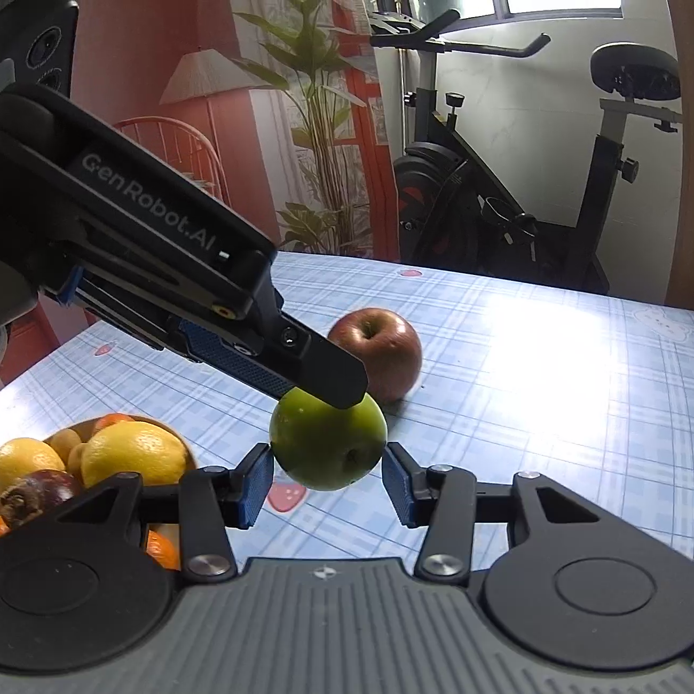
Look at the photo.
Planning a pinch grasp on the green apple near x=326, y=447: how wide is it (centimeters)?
3.9 centimeters
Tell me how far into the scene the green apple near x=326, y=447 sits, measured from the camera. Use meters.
0.125 meters
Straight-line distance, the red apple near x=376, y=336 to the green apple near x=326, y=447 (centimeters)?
13.2 centimeters
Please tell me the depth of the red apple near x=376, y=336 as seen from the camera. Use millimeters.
246 millimeters
